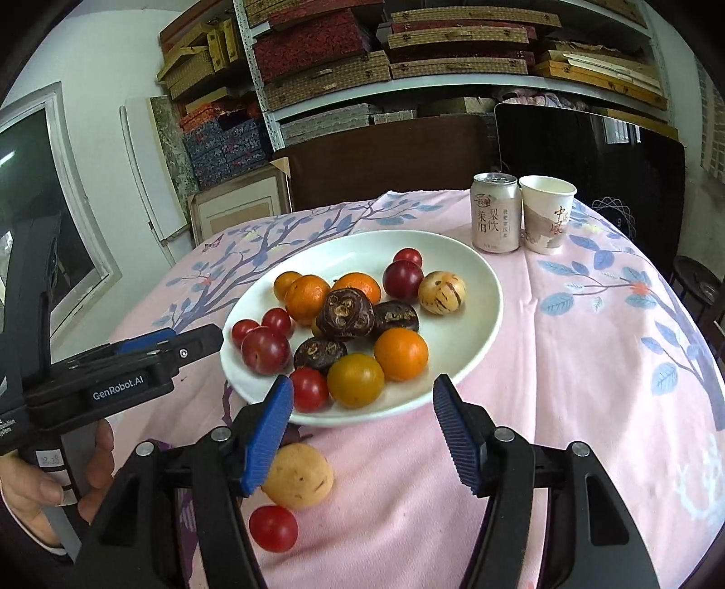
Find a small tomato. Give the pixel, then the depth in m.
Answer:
(273, 528), 0.112 m

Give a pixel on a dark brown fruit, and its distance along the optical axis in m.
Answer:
[345,314], 0.201 m

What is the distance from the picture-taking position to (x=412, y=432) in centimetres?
16.9

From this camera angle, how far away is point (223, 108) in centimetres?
109.2

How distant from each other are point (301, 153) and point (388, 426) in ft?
3.811

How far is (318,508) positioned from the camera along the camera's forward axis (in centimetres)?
13.9

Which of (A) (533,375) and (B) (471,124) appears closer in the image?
(A) (533,375)

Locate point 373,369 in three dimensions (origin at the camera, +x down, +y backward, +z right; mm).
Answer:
(37, -170, 6)

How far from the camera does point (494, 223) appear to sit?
284 mm

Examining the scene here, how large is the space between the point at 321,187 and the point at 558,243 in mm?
1016

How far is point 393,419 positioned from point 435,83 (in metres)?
1.107

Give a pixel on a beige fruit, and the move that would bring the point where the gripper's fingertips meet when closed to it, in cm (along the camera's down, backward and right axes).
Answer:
(299, 476), offset (5.3, 0.2, -3.6)

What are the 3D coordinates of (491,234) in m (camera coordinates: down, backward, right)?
(-0.087, -0.295, 0.149)

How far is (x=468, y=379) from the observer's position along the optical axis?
0.622 feet

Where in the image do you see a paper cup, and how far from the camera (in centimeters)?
(546,213), 24.8 centimeters

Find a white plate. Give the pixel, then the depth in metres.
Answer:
(363, 249), 0.337 metres

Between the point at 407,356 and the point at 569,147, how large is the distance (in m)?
1.031

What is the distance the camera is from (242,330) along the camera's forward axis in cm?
23.2

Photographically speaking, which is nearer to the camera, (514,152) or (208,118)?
(514,152)

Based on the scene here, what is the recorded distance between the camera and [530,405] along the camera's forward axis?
0.516 feet

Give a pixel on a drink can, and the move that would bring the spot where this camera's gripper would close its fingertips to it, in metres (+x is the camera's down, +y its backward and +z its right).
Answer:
(495, 213), offset (-0.144, -0.147, 0.146)

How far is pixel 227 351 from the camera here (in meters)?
0.222

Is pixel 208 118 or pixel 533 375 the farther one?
pixel 208 118
